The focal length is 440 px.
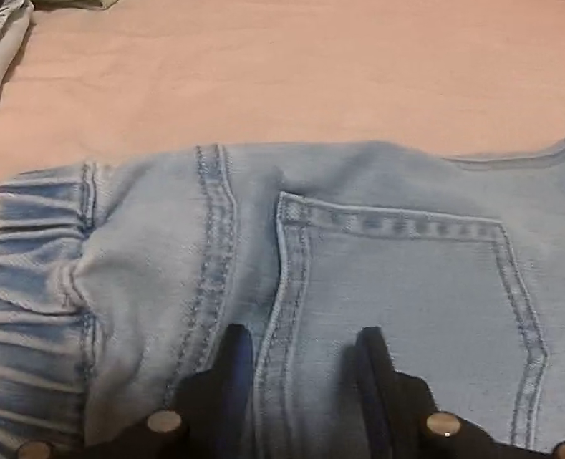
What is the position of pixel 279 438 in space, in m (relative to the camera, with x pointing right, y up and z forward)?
(-0.001, -0.059, 0.115)

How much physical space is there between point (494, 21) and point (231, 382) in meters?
0.32

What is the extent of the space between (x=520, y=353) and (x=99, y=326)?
14.0 centimetres

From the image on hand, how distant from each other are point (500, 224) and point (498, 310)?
3.7 cm

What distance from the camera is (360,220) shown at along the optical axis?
0.15 metres

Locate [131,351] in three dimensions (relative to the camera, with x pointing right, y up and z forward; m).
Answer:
(-0.046, -0.037, 0.126)

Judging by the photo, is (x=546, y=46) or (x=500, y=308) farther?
(x=546, y=46)

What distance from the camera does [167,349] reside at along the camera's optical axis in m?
0.12

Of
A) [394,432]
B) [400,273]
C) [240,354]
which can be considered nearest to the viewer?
[394,432]

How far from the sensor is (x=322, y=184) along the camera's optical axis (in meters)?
0.16

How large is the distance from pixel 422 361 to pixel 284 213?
0.07 m

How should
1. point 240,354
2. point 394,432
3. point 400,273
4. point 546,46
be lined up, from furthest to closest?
point 546,46
point 400,273
point 240,354
point 394,432

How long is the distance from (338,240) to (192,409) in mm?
83

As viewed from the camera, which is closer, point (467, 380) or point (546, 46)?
point (467, 380)

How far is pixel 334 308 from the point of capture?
0.14m

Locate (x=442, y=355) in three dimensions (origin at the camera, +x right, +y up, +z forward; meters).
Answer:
(0.050, -0.040, 0.130)

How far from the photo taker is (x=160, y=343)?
12.6cm

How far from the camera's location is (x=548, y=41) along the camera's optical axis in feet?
0.95

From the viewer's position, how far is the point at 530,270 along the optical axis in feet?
0.49

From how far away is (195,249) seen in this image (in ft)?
0.45

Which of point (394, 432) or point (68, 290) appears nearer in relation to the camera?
point (394, 432)

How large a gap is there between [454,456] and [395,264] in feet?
0.28

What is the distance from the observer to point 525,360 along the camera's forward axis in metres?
0.13
